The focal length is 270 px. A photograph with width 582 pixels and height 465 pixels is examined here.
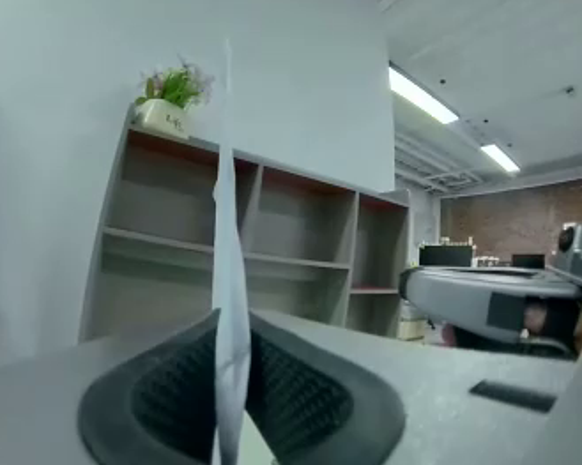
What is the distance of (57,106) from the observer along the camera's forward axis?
43.3cm

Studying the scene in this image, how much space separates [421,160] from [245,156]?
4553 millimetres

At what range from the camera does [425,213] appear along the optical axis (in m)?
5.26

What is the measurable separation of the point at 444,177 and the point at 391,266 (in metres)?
4.83

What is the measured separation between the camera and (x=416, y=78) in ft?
8.63

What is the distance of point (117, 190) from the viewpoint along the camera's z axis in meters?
0.53

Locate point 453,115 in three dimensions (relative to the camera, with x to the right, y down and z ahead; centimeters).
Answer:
(179.4, -116.4, 257.3)

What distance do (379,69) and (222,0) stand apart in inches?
30.02

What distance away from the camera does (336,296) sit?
76.7 cm

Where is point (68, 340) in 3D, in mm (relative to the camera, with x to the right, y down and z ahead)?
(-488, 274, 471)

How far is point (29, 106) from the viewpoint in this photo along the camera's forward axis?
0.39 m

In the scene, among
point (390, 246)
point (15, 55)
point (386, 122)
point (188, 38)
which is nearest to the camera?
point (15, 55)

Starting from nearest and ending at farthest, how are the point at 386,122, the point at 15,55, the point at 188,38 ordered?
1. the point at 15,55
2. the point at 188,38
3. the point at 386,122

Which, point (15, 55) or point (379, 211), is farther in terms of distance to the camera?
point (379, 211)

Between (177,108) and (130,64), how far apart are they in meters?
0.24

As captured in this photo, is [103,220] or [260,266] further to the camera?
[260,266]

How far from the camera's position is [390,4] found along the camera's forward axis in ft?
5.60

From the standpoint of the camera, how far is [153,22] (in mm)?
544

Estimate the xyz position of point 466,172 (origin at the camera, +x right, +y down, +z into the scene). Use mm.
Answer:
(3242, -977, 4572)

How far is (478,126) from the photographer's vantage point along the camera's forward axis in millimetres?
3357

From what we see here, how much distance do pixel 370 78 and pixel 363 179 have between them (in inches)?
18.56

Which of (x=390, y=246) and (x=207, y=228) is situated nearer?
(x=207, y=228)

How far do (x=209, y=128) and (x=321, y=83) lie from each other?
477 mm
